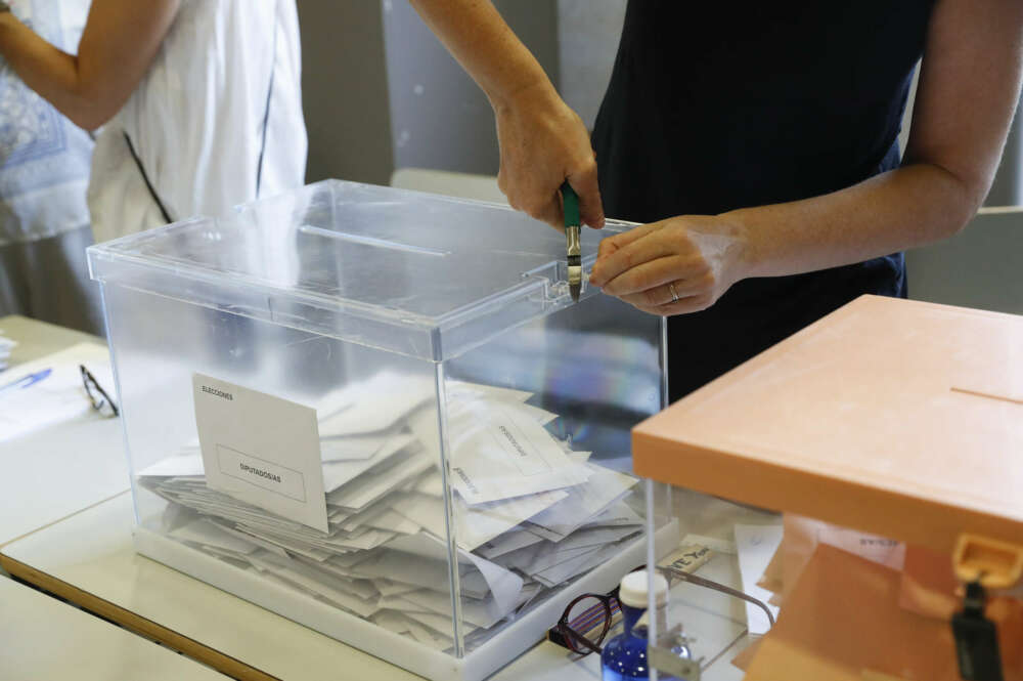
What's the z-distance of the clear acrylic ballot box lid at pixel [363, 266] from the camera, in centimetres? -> Approximately 167.6 cm.
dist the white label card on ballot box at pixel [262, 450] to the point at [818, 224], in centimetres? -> Estimated: 62.6 cm.
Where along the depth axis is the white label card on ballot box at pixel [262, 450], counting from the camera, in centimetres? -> About 161.3 cm.
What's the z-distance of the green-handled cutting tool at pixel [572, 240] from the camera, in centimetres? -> 162.4 cm or so.
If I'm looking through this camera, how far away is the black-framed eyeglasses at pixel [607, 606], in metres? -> The black-framed eyeglasses at pixel [607, 606] sits about 1.593 m away.
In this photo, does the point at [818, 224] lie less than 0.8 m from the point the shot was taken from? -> No
